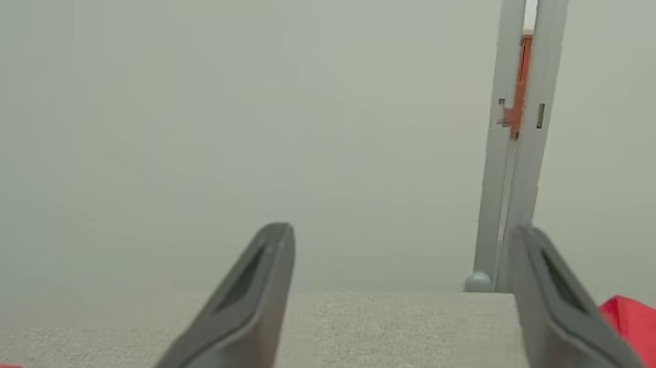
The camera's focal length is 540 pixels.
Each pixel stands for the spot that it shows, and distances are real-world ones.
Point [372, 154] lies at a distance from point [538, 179] of about 0.236 meters.
The camera is separated from point [12, 130] by 0.757 meters.
The distance of point [654, 259] from point [12, 130] is about 0.924 meters.
The estimated distance from point [524, 141] to point [356, 32] is 0.268 meters.
Point [24, 80] has a depth from the camera of 0.735 meters.
Measured from the camera, point [356, 32] is 0.693 meters away.
Point [654, 259] has a depth from the camera of 0.757 meters.
